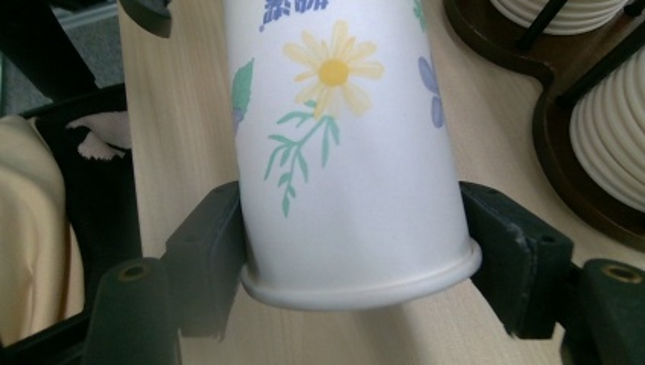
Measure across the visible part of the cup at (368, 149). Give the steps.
True span ≈ 4.3 cm
Opposite edges: (237, 158), (449, 144)
Span in pixels = √((449 − 237)² + (158 − 144)²) = 212 px
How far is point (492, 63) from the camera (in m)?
0.182
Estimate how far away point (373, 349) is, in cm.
13.7
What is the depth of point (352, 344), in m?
0.138
